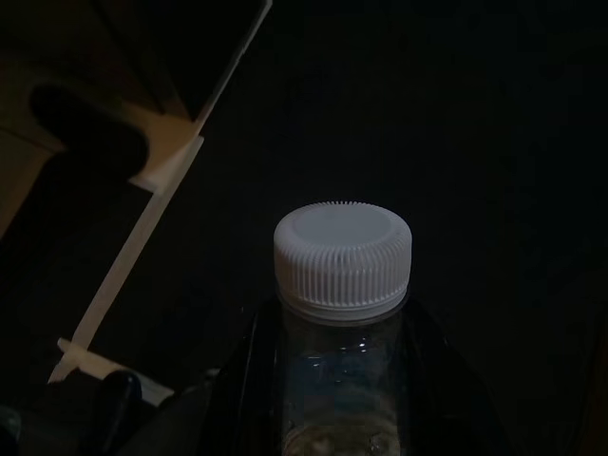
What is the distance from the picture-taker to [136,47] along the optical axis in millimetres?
376

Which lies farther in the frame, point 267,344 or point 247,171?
point 247,171

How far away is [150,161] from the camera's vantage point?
57.2cm

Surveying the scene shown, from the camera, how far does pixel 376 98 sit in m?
0.597

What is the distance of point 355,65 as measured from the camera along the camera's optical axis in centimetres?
60.4

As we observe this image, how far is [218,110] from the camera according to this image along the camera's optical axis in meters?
0.585

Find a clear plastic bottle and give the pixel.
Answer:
[342,371]

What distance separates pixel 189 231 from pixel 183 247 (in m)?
0.025

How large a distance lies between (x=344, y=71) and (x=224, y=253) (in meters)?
0.337

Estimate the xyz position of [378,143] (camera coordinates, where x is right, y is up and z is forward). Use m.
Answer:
(0.114, 0.120, 0.585)

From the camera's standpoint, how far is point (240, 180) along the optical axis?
57.0 centimetres

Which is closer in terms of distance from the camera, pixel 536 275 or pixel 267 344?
pixel 267 344

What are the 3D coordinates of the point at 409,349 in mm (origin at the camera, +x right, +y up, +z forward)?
(21, -26, 77)

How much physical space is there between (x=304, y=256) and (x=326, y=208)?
0.018m

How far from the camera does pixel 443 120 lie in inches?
23.44

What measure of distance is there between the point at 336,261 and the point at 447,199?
1.803ft

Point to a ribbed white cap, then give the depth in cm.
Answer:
[342,258], 6.7 cm

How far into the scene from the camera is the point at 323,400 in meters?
0.080

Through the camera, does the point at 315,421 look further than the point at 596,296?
No
